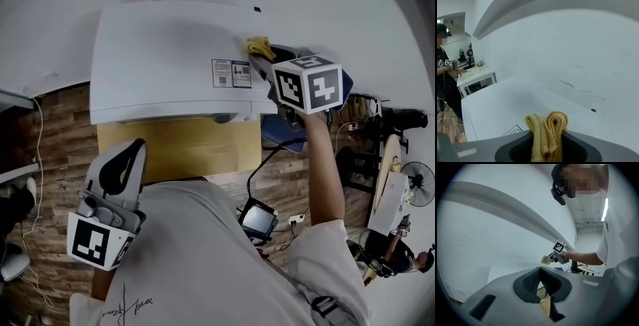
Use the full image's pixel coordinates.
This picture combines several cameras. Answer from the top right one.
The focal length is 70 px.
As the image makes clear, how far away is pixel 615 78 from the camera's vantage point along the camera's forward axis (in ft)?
0.658

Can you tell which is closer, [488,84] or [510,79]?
[510,79]

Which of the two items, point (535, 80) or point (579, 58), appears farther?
point (535, 80)

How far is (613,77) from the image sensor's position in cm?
20.6

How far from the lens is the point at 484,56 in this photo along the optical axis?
150.1 centimetres

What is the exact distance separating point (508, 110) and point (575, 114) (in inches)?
7.54

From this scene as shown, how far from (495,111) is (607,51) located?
42.6 centimetres

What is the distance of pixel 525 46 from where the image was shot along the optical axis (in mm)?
516

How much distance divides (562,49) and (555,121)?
33.7 cm

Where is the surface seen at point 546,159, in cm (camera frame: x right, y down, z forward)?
(0.6, 8.8, 5.7)

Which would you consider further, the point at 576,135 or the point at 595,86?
the point at 595,86

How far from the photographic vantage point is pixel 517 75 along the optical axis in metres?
0.689

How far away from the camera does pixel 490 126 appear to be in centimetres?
14.9

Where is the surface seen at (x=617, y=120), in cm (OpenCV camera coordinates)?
(36.7, 17.0, 20.0)

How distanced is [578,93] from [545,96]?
7.37 inches

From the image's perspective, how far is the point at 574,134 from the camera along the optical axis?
6.6 cm

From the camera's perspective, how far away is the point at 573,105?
0.214 meters
